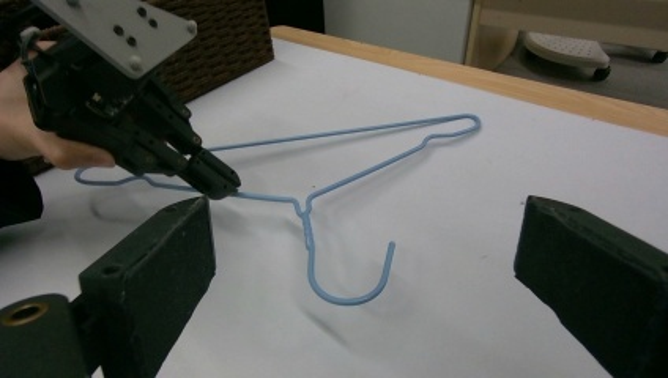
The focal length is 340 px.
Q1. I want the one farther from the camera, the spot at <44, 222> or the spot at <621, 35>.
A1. The spot at <621, 35> is the more distant one.

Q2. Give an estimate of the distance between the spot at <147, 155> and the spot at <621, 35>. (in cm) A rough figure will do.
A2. Roughly 143 cm.

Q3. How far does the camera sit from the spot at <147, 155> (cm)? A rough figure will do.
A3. Close to 23 cm.

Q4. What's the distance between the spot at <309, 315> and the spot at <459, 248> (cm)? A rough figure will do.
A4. Somewhere around 12 cm.

